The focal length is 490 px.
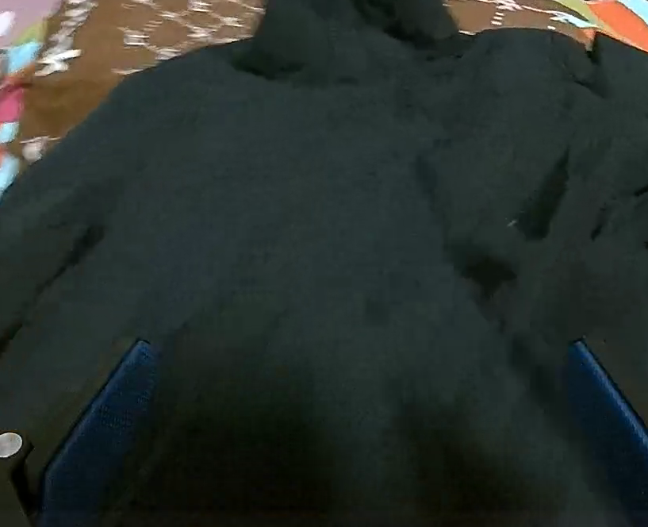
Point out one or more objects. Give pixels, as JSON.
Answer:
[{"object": "large black high-collared jacket", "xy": [289, 183]}]

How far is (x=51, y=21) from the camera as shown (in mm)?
737

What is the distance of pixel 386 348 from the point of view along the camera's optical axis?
0.236m

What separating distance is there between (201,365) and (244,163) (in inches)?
6.80

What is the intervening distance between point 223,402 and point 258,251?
4.07 inches

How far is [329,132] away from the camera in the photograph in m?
0.388

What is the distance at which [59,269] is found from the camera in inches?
11.74

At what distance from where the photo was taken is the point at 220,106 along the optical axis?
0.406 metres

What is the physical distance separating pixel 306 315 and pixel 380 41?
347mm

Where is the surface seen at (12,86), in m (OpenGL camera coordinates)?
(-0.540, 0.279, -0.665)

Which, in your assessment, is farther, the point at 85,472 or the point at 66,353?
the point at 66,353

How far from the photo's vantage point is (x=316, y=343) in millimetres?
242

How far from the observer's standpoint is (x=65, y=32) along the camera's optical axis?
694 mm

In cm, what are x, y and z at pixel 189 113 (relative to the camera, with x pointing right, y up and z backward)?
(-11.8, 12.7, -39.6)

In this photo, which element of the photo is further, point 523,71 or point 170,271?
point 523,71

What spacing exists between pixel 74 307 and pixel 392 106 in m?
0.304

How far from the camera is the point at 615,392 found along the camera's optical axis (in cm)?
8.0

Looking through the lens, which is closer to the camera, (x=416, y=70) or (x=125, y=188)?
(x=125, y=188)
